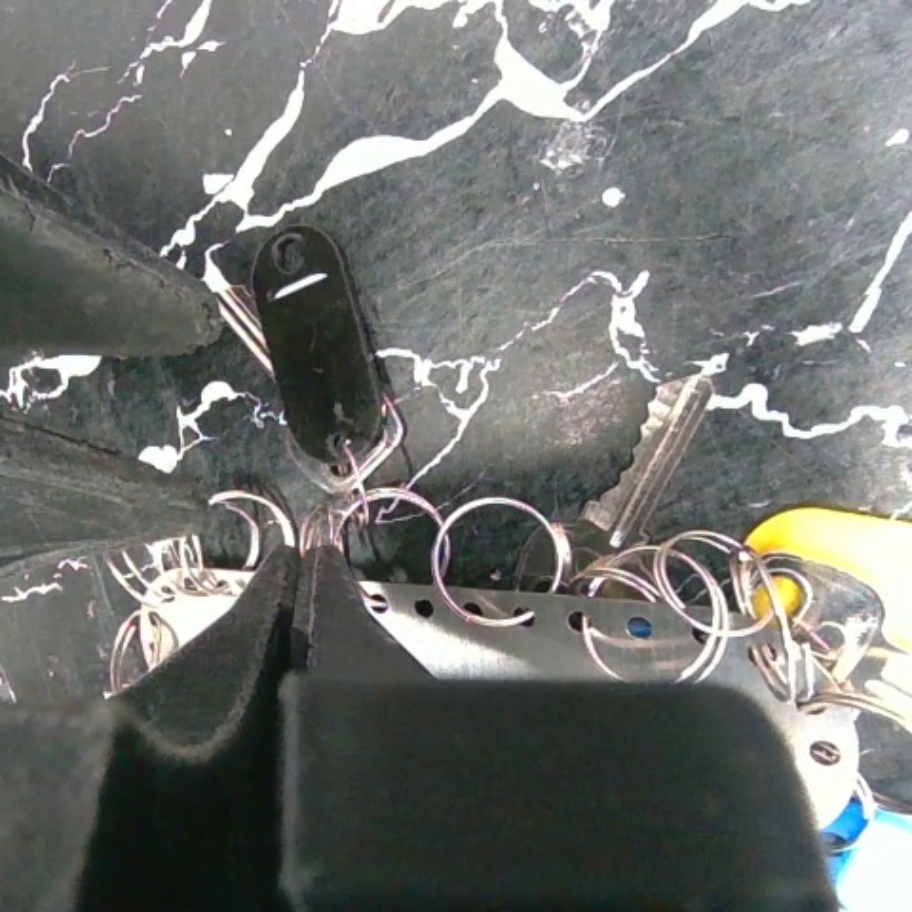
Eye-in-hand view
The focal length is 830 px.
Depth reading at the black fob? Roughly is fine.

16cm

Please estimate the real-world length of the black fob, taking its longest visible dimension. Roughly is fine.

4cm

